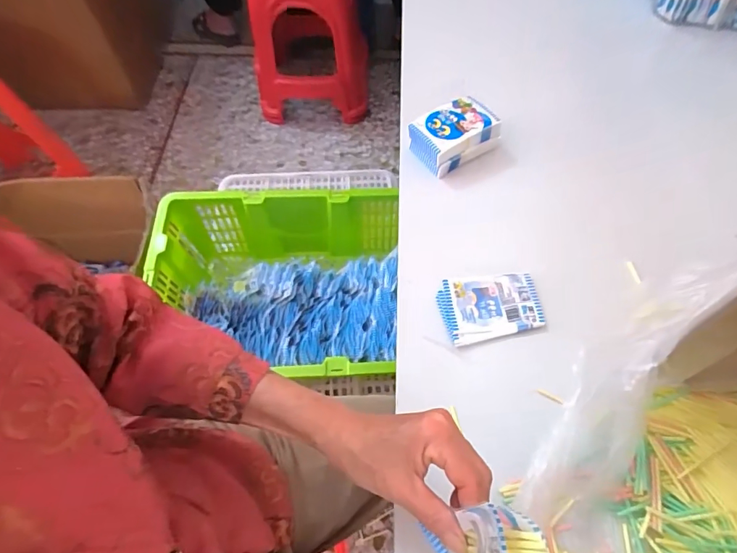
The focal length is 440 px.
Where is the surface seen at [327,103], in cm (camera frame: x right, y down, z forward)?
(-13.6, -59.3, 158.2)

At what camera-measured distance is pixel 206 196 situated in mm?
823

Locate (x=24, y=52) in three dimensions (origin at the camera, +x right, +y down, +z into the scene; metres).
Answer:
(-0.988, -0.641, 1.388)

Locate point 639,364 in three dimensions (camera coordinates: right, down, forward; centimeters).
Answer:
(22.6, 7.4, 35.4)

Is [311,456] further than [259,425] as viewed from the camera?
Yes

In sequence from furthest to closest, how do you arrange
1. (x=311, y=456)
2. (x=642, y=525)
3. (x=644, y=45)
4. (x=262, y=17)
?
1. (x=262, y=17)
2. (x=644, y=45)
3. (x=311, y=456)
4. (x=642, y=525)

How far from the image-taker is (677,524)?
1.198 feet

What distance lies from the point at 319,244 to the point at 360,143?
0.716 m

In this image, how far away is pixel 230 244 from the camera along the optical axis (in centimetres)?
93.8

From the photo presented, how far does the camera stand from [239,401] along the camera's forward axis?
341 millimetres

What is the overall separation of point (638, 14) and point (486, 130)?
0.598 meters

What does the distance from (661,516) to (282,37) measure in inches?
71.63

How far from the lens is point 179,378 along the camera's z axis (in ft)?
1.127

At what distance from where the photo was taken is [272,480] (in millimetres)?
470

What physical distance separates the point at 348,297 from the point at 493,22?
3.288 ft

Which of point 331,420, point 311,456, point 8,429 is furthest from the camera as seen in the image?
point 311,456

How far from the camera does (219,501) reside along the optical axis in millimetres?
394

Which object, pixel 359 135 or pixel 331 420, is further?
pixel 359 135

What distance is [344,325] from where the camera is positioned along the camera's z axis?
2.564 ft

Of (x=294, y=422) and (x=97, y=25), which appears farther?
(x=97, y=25)

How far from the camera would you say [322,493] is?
497mm

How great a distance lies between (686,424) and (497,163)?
390mm

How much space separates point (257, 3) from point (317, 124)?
1.359ft
